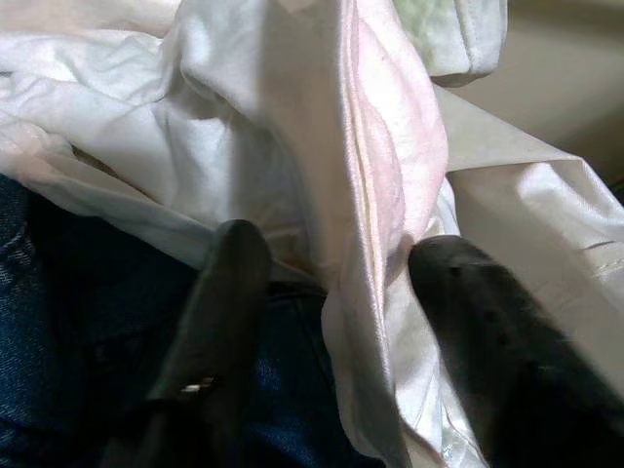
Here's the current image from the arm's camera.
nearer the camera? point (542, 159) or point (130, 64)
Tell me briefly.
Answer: In the depth comparison of point (542, 159) and point (130, 64), the closer one is point (130, 64).
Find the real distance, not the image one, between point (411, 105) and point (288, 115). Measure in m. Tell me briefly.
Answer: The actual distance between point (411, 105) and point (288, 115) is close to 0.039 m.
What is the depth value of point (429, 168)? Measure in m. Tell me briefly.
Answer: Along the camera's viewing axis, point (429, 168) is 0.121 m out.
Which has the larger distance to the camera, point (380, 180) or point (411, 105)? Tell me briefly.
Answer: Between point (411, 105) and point (380, 180), the one that lies farther from the camera is point (411, 105).
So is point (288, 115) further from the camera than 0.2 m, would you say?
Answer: nope
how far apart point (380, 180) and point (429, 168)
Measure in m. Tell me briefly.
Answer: The straight-line distance between point (380, 180) and point (429, 168) is 0.037 m.
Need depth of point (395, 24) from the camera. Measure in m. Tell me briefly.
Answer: The camera is separated from point (395, 24) by 0.118 m.
